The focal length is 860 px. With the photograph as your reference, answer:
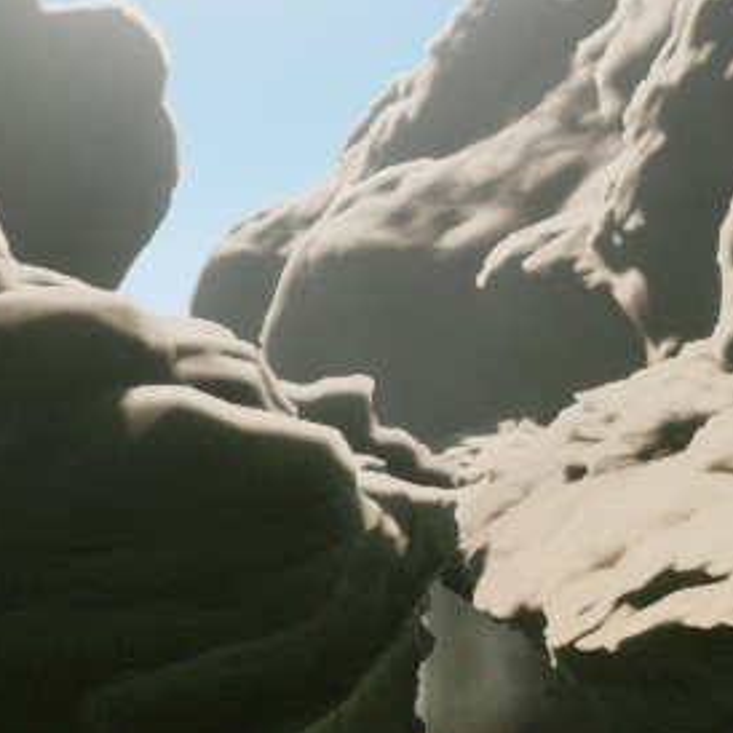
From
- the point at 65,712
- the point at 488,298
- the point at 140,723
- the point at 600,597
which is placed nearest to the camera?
the point at 65,712

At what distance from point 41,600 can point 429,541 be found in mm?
5680

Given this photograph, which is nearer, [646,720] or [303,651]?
[303,651]

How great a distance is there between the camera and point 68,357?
26.8 feet

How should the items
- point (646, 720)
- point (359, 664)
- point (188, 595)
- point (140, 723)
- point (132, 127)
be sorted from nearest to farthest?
point (188, 595), point (140, 723), point (359, 664), point (646, 720), point (132, 127)

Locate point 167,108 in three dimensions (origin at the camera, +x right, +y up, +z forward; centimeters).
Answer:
(-1018, 1372, 4544)

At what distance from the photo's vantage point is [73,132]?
136 feet

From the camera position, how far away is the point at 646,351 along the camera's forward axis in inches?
1802

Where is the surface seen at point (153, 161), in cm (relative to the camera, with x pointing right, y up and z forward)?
(-1076, 1088, 4561)

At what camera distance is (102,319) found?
8.19 metres

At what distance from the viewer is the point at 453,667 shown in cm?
5205

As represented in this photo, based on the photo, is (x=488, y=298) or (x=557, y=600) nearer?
(x=557, y=600)

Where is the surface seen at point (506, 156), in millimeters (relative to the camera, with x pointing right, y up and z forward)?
(12917, 19284, 75170)

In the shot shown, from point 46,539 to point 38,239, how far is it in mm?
37032

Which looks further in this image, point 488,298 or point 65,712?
point 488,298

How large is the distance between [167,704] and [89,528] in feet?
11.9

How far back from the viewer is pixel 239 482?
7.34 m

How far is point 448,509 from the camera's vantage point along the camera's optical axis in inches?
517

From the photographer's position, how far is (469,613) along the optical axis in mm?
48195

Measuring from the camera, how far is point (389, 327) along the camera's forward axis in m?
72.9

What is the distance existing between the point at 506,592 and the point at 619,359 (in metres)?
27.8

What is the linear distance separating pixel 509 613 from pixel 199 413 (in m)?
19.5

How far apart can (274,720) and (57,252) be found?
34.9 m
